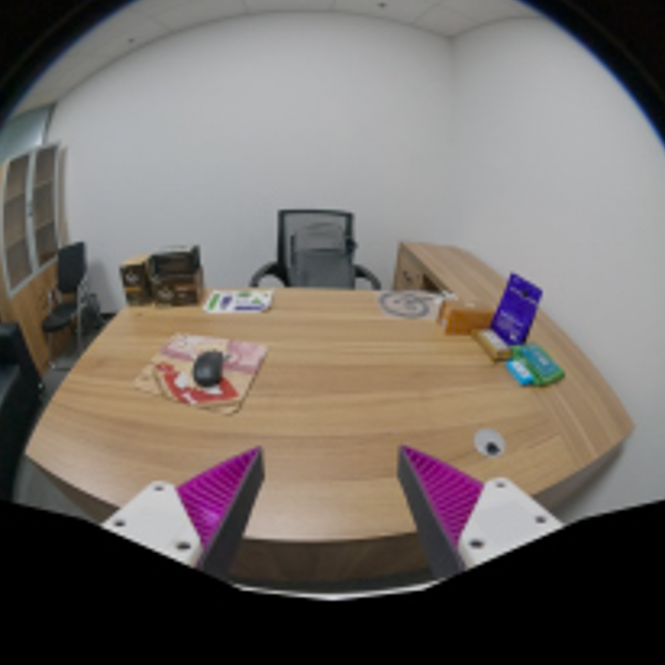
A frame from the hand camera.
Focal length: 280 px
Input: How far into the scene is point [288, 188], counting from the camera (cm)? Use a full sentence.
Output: The camera sees point [288, 188] at a depth of 170cm.
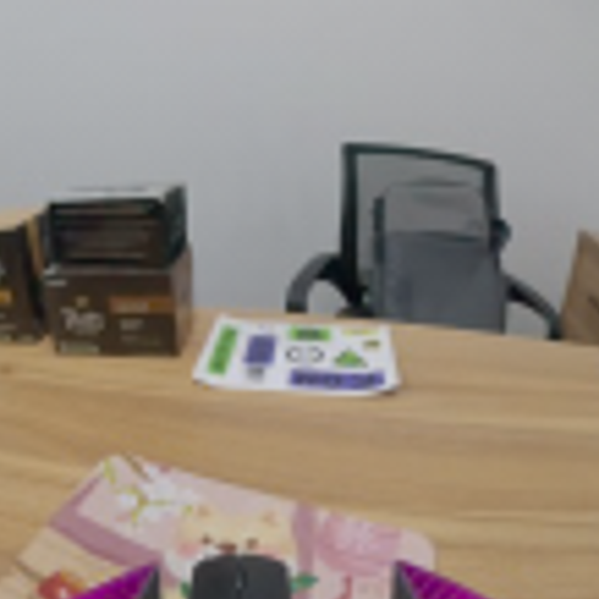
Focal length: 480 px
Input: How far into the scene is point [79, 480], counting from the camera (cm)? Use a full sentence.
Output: The camera sees point [79, 480] at a depth of 33cm.
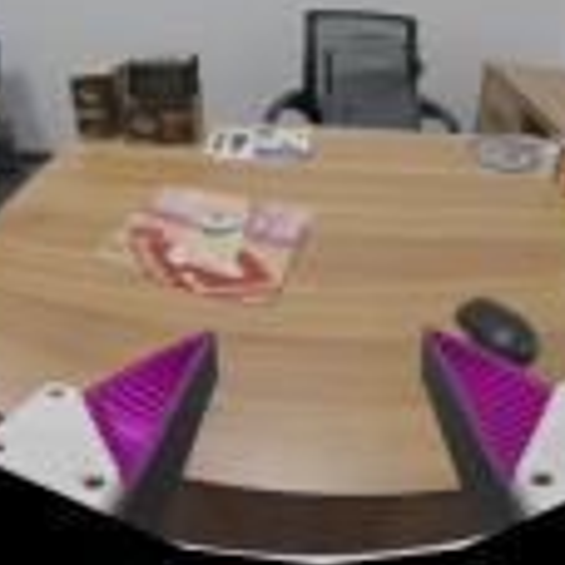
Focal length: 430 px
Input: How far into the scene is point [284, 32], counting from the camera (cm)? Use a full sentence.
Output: The camera sees point [284, 32] at a depth of 170cm.
